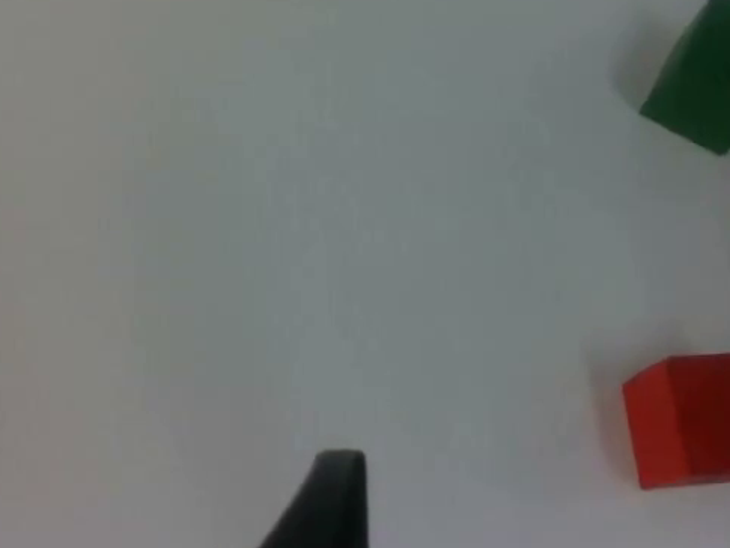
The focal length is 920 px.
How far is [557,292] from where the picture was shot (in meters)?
0.445

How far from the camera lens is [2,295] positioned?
0.421m

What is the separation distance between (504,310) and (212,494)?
0.157m

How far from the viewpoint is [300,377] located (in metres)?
0.420

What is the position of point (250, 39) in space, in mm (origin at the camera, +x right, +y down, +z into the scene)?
(-59, -121, 478)

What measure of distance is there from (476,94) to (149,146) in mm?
168

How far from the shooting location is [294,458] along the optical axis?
407 millimetres

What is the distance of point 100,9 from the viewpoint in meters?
0.477

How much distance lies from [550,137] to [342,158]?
4.28 inches

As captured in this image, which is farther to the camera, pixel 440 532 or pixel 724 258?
pixel 724 258

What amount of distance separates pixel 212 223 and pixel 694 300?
23.7cm

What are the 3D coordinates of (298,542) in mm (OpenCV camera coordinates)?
(-6, 26, 91)

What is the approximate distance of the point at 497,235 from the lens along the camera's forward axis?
1.484ft

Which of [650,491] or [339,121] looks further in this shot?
[339,121]

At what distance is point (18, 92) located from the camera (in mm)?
457

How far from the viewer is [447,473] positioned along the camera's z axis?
411mm

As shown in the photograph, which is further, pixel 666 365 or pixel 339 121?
pixel 339 121
